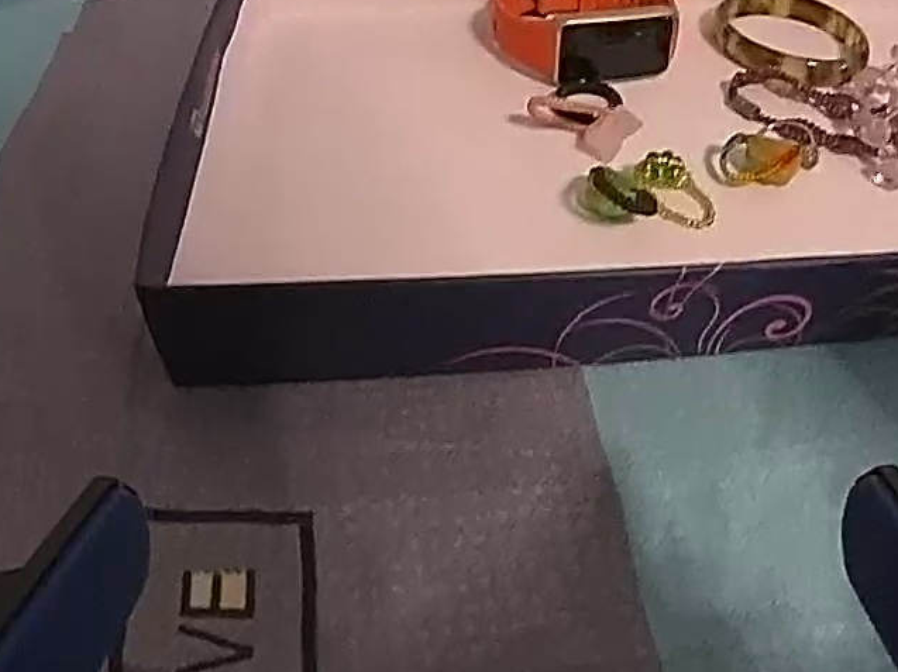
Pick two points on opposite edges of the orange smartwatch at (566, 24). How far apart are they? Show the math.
True span ≈ 6.2 cm
Edges: (492, 28), (677, 20)
Span in the image = sqrt((677 - 492)^2 + (28 - 20)^2) = 185 px
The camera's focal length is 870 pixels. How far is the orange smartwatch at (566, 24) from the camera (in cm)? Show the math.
Depth = focal length * true span / span in the image = 870 * 6.2 / 185 = 29.2 cm
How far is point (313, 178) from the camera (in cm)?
24.3
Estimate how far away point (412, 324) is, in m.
0.182
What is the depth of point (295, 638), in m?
0.146
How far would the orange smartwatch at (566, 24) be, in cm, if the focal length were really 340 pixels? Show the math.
Depth = focal length * true span / span in the image = 340 * 6.2 / 185 = 11.4 cm
